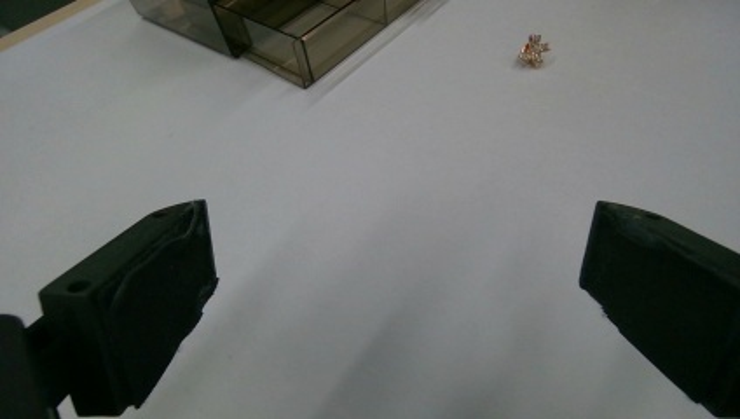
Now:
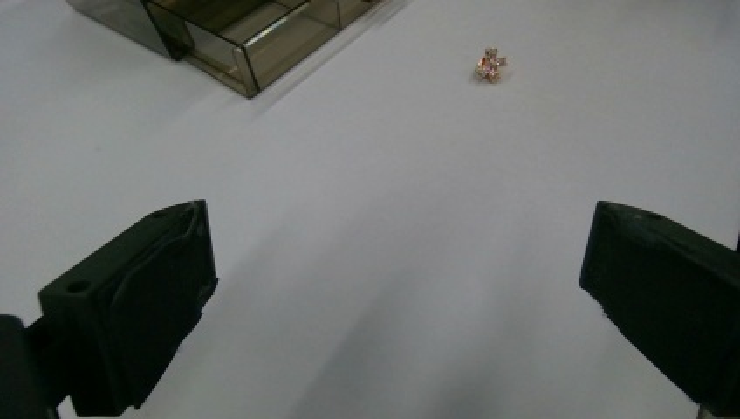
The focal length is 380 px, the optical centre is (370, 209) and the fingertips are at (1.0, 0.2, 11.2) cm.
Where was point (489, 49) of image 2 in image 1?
[533, 35]
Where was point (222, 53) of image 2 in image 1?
[279, 47]
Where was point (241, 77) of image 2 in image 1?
[297, 69]
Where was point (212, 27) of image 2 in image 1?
[271, 23]
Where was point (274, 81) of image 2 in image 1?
[327, 72]
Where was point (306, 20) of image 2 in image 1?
[353, 18]
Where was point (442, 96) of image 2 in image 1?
[487, 82]
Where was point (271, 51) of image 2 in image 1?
[323, 46]
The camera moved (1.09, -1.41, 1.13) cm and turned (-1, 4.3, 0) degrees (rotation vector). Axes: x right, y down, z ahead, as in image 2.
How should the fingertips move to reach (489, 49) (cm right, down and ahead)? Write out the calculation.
Match in image 1: (533, 35)
Lens distortion: small
With the camera's turn undone = (533, 35) rotated by (1, -4.3, 0) degrees = (501, 32)
Disparity in y = 32 - 49 = -17 px
Pixels from centre = 32 - 209 = -177 px
Depth = (focal length · move down - pixels from centre · move ahead) / disparity = (380 · (-1.41) - (-177) · 1.13) / (-17) = (-535.8 - (-200.01)) / (-17) = -335.79 / (-17) = 19.8 cm
Right of the camera = (x - centre x) · depth / focal length = (489 - 370) · 19.8 / 380 = 6.2 cm
Down from the camera = (y - centre y) · depth / focal length = (49 - 209) · 19.8 / 380 = -8.3 cm
Offset = (right, down, depth) - fingertips = (6.2, -8.3, 19.8) - (1.0, 0.2, 11.2) = (5.2, -8.5, 8.6) cm
Is that point where the fingertips would close? no
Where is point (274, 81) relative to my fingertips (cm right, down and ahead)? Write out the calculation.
Match in image 1: (327, 72)
Lens distortion: small
With the camera's turn undone = (327, 72) rotated by (1, -4.3, 0) degrees = (297, 63)
Disparity in x = 297 - 274 = 23 px
Pixels from centre = 297 - 370 = -73 px
Depth = (focal length · move right - pixels from centre · move ahead) / disparity = (380 · 1.09 - (-73) · 1.13) / 23 = (414.2 - (-82.49)) / 23 = 496.69 / 23 = 21.6 cm
Right of the camera = (x - centre x) · depth / focal length = (274 - 370) · 21.6 / 380 = -5.5 cm
Down from the camera = (y - centre y) · depth / focal length = (81 - 209) · 21.6 / 380 = -7.3 cm
Offset = (right, down, depth) - fingertips = (-5.5, -7.3, 21.6) - (1.0, 0.2, 11.2) = (-6.5, -7.5, 10.4) cm
Is that point where the fingertips would close? no
